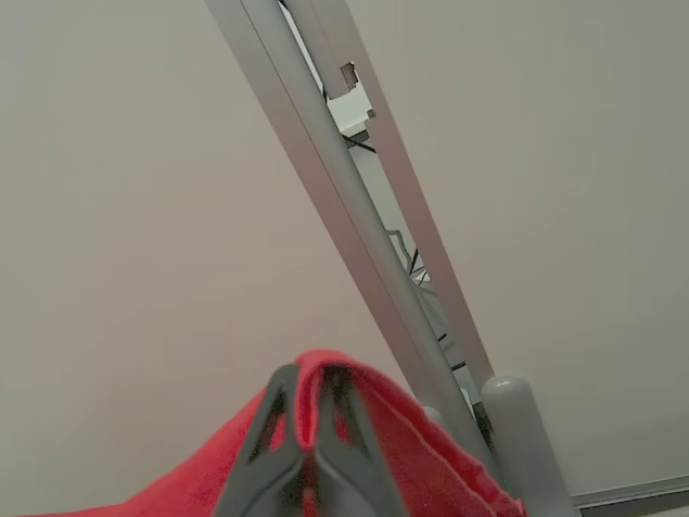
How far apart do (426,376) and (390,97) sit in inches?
8.47

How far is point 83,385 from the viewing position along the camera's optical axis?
0.491 m

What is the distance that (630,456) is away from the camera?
1.505 feet

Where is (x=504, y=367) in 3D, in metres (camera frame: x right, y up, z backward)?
(0.127, -0.088, -0.435)

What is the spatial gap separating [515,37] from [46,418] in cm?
53.3

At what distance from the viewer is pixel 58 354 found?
47.7 cm

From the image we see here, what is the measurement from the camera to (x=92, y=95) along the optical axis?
0.377m

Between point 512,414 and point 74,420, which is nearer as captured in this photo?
point 512,414

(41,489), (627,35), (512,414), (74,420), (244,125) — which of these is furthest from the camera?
(41,489)

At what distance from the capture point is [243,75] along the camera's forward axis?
36.3cm

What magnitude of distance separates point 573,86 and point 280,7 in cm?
18.3

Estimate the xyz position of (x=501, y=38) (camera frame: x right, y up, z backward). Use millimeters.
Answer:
(91, 128, -343)

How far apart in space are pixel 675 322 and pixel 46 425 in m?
0.578

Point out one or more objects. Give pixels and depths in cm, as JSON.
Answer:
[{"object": "grey metal post", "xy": [316, 147], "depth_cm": 37.7}]

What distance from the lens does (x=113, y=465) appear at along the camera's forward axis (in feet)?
1.750

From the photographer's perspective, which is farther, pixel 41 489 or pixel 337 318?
pixel 41 489

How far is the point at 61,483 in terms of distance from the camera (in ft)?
1.823

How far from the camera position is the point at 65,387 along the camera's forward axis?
495 mm
